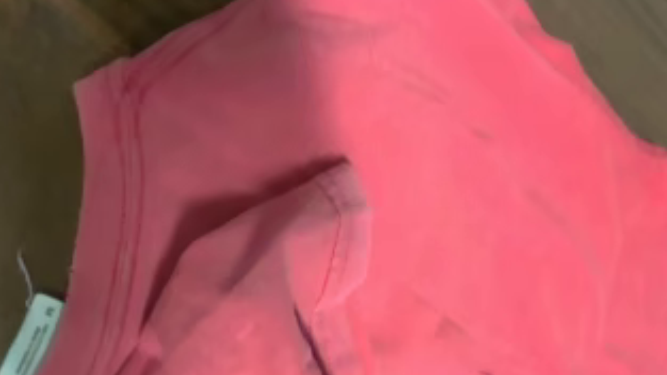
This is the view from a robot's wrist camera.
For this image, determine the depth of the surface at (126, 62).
about 26.8 cm
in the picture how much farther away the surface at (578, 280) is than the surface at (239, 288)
about 9.9 cm
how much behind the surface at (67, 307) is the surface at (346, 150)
about 6.7 cm
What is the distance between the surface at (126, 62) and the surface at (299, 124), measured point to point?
about 7.6 cm
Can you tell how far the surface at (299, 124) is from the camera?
about 30.1 cm
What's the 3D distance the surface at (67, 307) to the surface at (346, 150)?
about 13.6 cm
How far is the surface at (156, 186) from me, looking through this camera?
about 26.7 cm
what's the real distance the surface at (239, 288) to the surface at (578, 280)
about 19.5 cm
